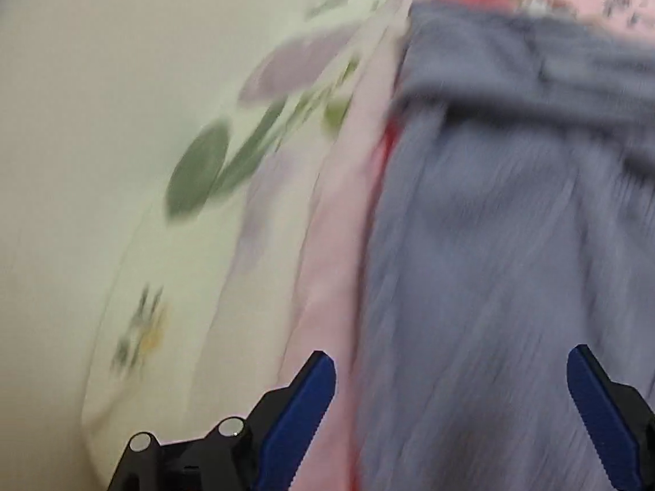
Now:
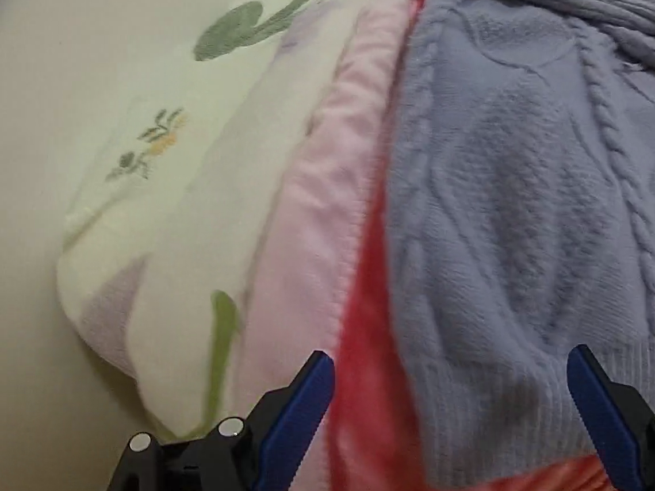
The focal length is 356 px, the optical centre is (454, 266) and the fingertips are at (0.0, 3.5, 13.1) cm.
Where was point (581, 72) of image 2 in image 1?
[577, 252]
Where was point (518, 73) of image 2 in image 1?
[492, 300]
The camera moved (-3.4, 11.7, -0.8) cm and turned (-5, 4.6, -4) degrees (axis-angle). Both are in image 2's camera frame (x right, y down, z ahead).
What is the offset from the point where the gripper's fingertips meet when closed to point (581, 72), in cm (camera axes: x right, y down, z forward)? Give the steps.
Match in image 1: (577, 252)
Lens distortion: too large to triangulate
Depth by eye ≈ 21.1 cm
Right of the camera ≈ 8.9 cm
Down from the camera ≈ -13.6 cm
From the fingertips = (right, down, depth) - fingertips = (8.9, -13.6, 21.1) - (0.0, 3.5, 13.1) = (8.9, -17.1, 8.0) cm
Between the fingers? no
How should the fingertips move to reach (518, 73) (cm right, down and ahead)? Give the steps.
Match in image 1: (492, 300)
Lens distortion: too large to triangulate
Depth by eye ≈ 19.1 cm
Right of the camera ≈ 3.9 cm
Down from the camera ≈ -11.8 cm
From the fingertips = (right, down, depth) - fingertips = (3.9, -11.8, 19.1) - (0.0, 3.5, 13.1) = (3.9, -15.3, 6.0) cm
Between the fingers? no
